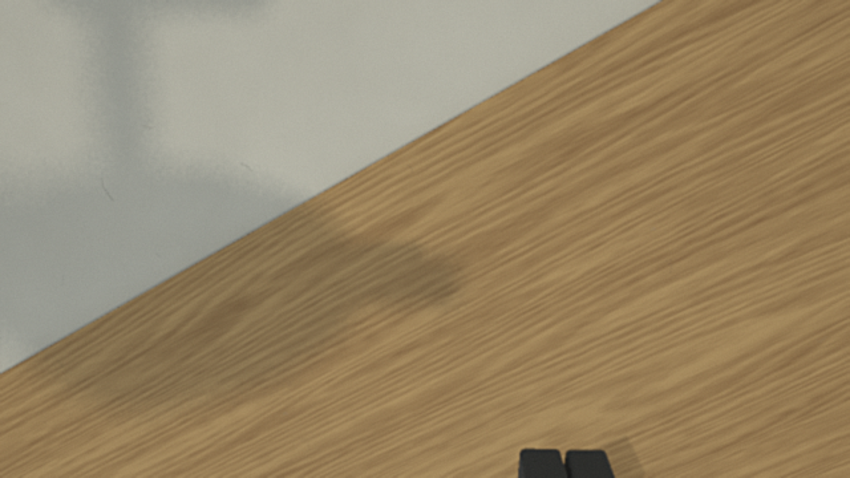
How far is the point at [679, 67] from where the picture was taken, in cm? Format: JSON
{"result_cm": 22.8}
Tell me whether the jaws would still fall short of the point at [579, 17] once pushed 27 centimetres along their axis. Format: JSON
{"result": false}
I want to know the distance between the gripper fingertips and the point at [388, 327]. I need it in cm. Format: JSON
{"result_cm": 13.7}
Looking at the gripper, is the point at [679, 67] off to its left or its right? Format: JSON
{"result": "right"}
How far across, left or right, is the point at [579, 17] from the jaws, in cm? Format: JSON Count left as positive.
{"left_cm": -2.5}
